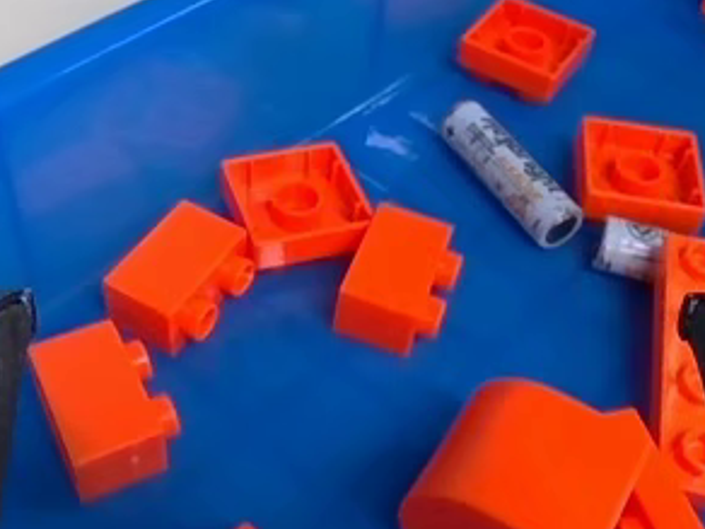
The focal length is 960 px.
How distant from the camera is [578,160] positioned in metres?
0.259

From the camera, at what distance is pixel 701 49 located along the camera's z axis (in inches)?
12.35

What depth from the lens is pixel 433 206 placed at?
9.92 inches

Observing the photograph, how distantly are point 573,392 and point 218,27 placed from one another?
115 millimetres

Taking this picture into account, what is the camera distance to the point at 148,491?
0.613ft

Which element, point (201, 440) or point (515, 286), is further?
point (515, 286)

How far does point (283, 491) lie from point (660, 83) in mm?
184

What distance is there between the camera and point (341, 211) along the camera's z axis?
23.6 cm

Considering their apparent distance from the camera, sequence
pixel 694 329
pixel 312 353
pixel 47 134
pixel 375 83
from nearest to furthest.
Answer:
pixel 694 329
pixel 47 134
pixel 312 353
pixel 375 83

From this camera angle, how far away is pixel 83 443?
0.177 metres

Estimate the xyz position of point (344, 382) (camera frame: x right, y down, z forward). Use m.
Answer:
(-0.002, 0.026, 0.211)

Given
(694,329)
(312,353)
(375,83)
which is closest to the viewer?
(694,329)

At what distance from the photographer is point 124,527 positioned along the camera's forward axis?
0.181 m

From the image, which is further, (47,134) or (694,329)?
(47,134)

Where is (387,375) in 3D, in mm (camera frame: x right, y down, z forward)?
(7, 25, 214)

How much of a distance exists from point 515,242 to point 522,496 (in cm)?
9.5

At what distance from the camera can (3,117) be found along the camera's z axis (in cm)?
17.9

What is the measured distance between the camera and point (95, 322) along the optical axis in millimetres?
212

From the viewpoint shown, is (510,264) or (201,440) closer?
(201,440)

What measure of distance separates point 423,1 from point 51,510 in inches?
6.81

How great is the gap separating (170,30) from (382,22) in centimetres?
7.9

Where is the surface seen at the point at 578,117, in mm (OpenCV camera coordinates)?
(65, -43, 283)

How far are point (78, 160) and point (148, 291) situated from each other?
3.2 cm
